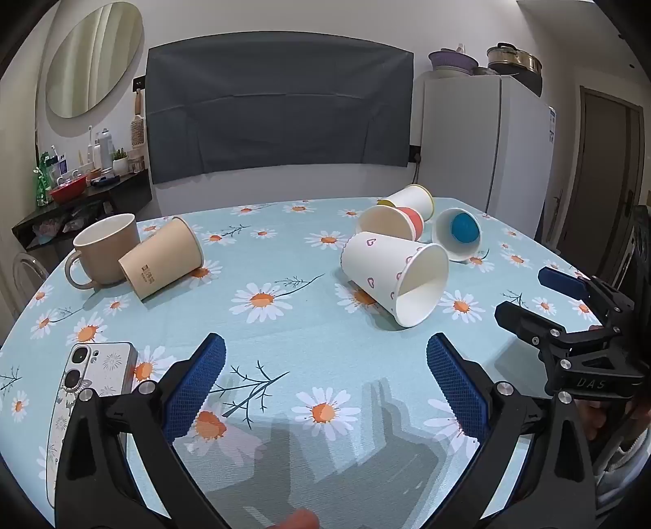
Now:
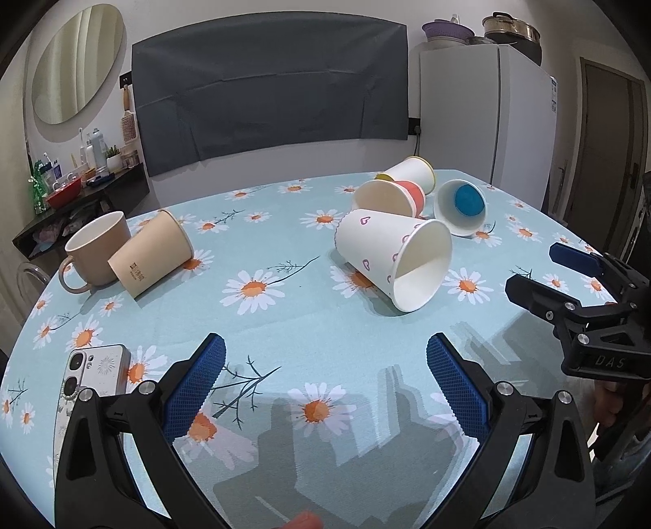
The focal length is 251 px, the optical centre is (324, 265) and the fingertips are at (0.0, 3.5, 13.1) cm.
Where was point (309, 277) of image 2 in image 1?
[315, 292]
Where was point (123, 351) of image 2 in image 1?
[130, 349]
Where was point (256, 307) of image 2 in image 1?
[265, 316]
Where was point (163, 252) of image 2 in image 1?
[175, 257]
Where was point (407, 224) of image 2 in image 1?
[409, 246]
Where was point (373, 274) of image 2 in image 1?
[377, 292]
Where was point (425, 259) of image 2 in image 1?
[424, 280]
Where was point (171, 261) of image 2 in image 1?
[181, 267]
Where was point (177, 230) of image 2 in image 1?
[190, 238]
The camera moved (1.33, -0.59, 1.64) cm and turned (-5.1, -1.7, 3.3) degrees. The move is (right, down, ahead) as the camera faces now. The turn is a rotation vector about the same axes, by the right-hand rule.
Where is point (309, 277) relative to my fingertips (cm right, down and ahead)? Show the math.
Match in image 1: (315, 292)
Lens distortion: small
With the camera's turn undone = (315, 292) rotated by (5.1, 1.7, -3.3) degrees = (323, 270)
Shift in x = 323 - 309 = 14 px
Pixels from centre = 323 - 324 = -1 px
Depth = (focal length * move right - pixels from centre * move ahead) / shift = (251 * 1.33 - (-1) * 1.64) / 14 = (333.83 - (-1.64)) / 14 = 335.47 / 14 = 24.0 cm
Right of the camera = (x - centre x) * depth / focal length = (309 - 324) * 24.0 / 251 = -1.4 cm
Down from the camera = (y - centre y) * depth / focal length = (277 - 265) * 24.0 / 251 = 1.1 cm
Offset = (right, down, depth) - fingertips = (-1.4, 1.1, 24.0) - (0.0, 3.5, 13.1) = (-1.4, -2.4, 10.9) cm
Between the fingers? no
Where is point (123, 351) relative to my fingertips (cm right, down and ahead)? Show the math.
Match in image 1: (130, 349)
Lens distortion: too large to triangulate
Depth by eye ≈ 14.5 cm
Right of the camera ≈ -16.3 cm
Down from the camera ≈ 7.0 cm
Offset = (right, down, depth) - fingertips = (-16.3, 7.0, 14.5) - (0.0, 3.5, 13.1) = (-16.3, 3.5, 1.4) cm
Between the fingers? no
